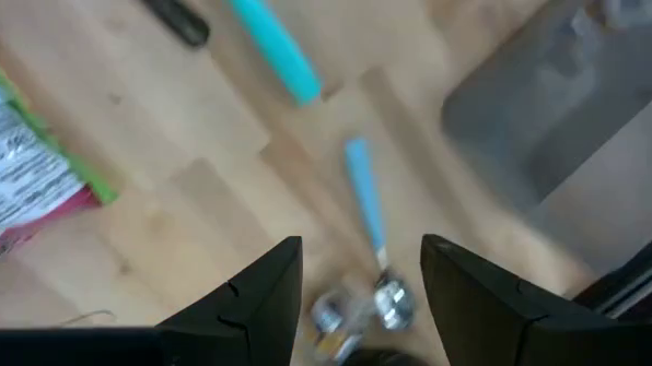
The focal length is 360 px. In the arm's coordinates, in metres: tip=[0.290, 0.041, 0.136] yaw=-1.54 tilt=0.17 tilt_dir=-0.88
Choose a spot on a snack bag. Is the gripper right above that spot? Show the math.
Snack bag: pixel (45, 186)
Where the gripper would land: (321, 168)
Error right in the image ≈ -0.156 m
Error up in the image ≈ 0.002 m
Image right, in the arm's axes = (cos(yaw), sin(yaw)) = (cos(-1.54), sin(-1.54)) = (0.031, -1.000)
Image up, in the arm's axes = (-sin(yaw), cos(yaw)) = (1.000, 0.031)
Move = error right · image right + error up · image up = -0.156 · (0.031, -1.000) + 0.002 · (1.000, 0.031) = (-0.003, 0.156) m
New position = tip + move = (0.290, 0.041) + (-0.003, 0.156) = (0.287, 0.197) m
Distance to move = √((-0.003)² + 0.156²) = 0.156 m
Lined up (within 0.02 m)? 0.156 ≥ 0.02, so no
